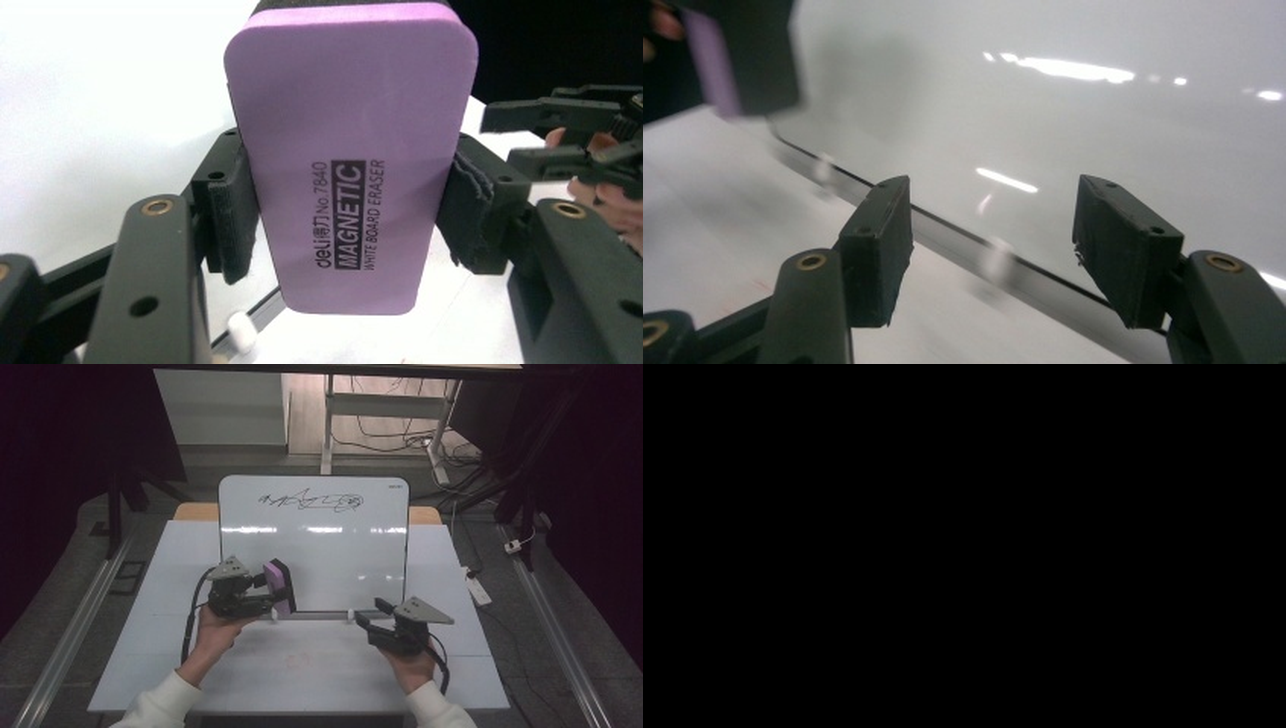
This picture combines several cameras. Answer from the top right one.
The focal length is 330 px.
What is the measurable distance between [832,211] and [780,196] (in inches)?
2.39

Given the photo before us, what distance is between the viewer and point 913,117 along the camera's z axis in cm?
22.9

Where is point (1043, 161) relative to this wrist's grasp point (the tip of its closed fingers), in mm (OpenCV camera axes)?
(35, -17, 66)

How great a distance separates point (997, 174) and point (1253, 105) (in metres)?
0.12

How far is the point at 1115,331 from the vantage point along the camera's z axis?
174 millimetres

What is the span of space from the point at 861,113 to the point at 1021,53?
0.13 meters

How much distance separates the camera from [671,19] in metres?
0.20

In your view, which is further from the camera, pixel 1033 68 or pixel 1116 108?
pixel 1033 68

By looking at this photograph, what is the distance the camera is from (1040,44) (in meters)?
0.18

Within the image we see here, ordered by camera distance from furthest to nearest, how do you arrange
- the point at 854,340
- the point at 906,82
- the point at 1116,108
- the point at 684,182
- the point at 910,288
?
1. the point at 684,182
2. the point at 906,82
3. the point at 910,288
4. the point at 854,340
5. the point at 1116,108

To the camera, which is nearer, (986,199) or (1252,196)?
(1252,196)

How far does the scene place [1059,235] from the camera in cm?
17.1

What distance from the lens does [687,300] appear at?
214 millimetres

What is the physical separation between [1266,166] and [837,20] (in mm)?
305

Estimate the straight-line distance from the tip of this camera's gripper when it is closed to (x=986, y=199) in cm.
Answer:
8.2

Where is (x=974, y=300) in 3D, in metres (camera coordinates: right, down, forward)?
(0.006, 0.071, 0.196)

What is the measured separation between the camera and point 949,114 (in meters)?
0.21

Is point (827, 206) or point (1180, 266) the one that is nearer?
point (1180, 266)

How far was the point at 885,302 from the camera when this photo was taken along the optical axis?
76mm

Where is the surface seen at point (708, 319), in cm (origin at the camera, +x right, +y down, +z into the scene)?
(-15.8, 8.5, 20.3)

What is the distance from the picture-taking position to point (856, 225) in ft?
0.24

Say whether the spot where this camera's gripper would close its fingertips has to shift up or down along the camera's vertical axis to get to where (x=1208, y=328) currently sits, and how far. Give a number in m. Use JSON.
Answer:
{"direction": "down", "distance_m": 0.019}

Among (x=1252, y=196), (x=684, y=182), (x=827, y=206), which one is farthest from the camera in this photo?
(x=684, y=182)

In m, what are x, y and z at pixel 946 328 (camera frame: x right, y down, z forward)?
(-0.009, 0.082, 0.184)

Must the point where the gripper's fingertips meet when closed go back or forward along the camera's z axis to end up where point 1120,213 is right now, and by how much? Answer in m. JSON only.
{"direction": "back", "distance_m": 0.033}

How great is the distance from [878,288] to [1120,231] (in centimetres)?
5.8

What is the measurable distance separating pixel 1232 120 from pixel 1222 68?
2.3 centimetres
